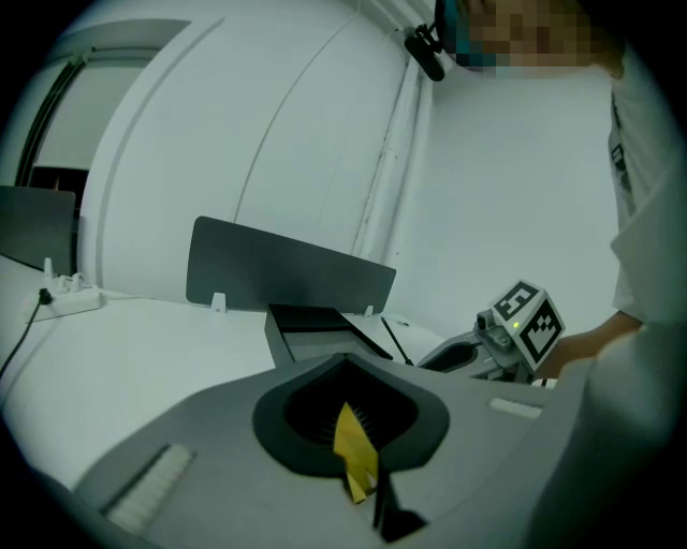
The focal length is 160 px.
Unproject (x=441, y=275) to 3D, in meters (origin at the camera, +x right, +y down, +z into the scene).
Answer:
(0.549, 0.006, 0.827)

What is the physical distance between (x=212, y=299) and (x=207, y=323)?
79 mm

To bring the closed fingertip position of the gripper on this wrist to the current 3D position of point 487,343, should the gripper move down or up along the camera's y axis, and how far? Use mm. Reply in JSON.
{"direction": "down", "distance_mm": 36}

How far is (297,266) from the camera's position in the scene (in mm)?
504

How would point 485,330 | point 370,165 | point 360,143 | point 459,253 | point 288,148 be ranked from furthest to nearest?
point 459,253 > point 370,165 > point 360,143 > point 288,148 > point 485,330

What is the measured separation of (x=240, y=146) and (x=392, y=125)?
0.755m

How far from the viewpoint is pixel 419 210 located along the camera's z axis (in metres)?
0.972

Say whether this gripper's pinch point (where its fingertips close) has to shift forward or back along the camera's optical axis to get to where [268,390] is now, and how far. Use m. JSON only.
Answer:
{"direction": "back", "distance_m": 0.058}

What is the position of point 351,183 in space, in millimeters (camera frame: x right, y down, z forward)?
(36, -409, 678)

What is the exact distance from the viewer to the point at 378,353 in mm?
336

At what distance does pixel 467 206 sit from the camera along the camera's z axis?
752mm

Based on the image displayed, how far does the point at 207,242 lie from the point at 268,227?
8.96 inches

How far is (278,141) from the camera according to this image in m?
0.462

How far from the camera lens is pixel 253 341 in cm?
33.9

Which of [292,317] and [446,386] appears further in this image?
[292,317]

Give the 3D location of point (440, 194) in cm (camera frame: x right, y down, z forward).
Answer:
(61.2, -50.2, 87.4)

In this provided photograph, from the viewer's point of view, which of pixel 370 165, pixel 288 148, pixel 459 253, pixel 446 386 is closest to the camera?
pixel 446 386

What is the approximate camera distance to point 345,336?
0.384m

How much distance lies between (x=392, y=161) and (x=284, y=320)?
79.8 cm

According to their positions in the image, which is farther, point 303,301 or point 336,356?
point 303,301

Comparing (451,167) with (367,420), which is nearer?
(367,420)

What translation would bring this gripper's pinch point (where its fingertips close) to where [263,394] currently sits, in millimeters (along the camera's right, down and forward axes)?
(-38, -8, -61)

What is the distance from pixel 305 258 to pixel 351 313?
33.6cm

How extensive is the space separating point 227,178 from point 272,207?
7.13 inches

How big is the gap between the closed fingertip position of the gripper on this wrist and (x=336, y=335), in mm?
285

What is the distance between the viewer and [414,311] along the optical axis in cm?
90.8

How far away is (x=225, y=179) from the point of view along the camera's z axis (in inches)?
16.09
